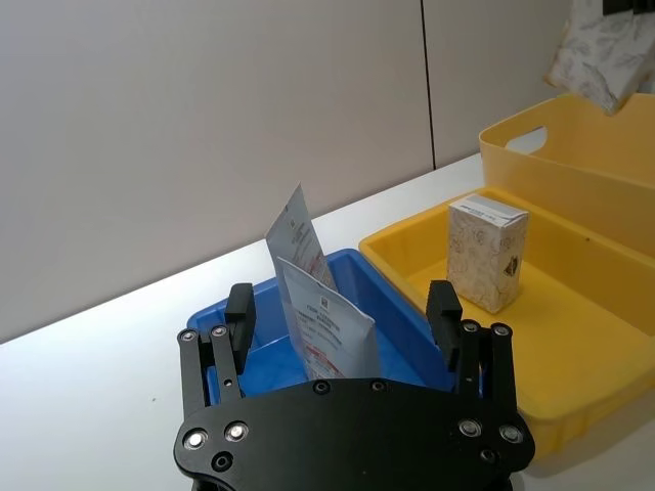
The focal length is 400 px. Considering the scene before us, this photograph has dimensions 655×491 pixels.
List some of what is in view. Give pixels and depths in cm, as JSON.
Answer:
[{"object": "white packet", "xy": [298, 230], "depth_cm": 26.2}, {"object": "blue bin", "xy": [401, 319], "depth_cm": 33.5}]

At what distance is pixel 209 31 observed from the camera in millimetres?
451

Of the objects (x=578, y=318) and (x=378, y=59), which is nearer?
(x=578, y=318)

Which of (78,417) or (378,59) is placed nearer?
(78,417)

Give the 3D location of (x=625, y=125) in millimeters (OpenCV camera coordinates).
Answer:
(368, -150, 490)

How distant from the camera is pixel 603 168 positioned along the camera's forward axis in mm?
530

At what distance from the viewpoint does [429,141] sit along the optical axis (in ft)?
2.127

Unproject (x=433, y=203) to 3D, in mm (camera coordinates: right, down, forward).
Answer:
(157, -65, 592)

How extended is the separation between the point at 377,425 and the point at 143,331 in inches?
17.11

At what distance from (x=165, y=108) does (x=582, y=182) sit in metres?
0.443

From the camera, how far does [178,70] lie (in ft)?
1.492

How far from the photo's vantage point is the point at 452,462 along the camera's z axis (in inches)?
3.89

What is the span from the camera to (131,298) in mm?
532

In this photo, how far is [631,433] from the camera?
285mm

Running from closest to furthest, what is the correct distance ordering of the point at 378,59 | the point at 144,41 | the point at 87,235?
the point at 144,41, the point at 87,235, the point at 378,59

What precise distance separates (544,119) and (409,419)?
0.531 meters

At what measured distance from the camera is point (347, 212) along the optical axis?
61.1 cm

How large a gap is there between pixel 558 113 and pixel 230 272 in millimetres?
480
